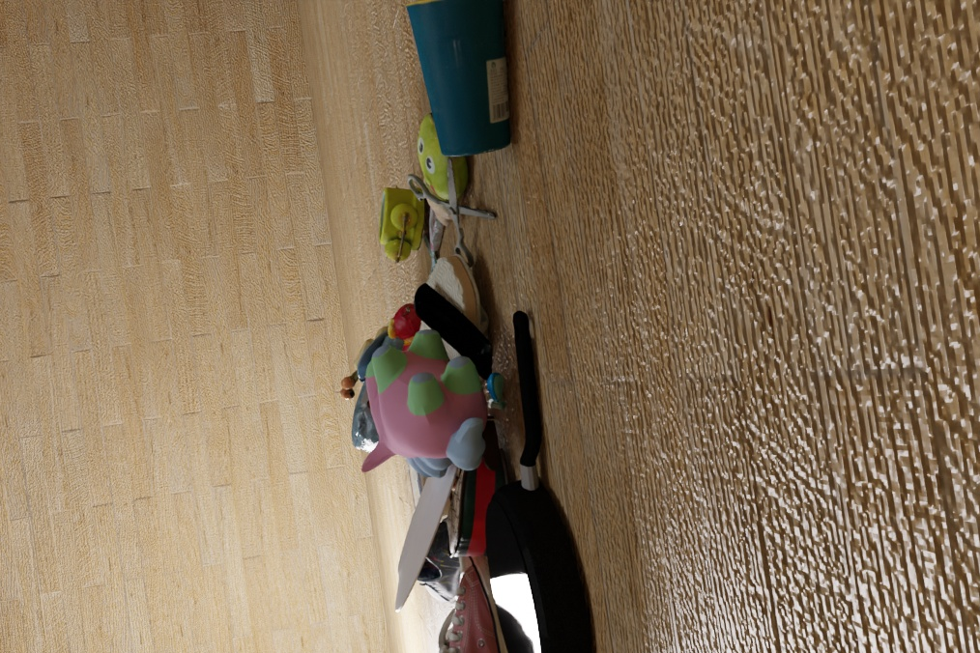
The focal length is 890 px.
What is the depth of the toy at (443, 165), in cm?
92.7
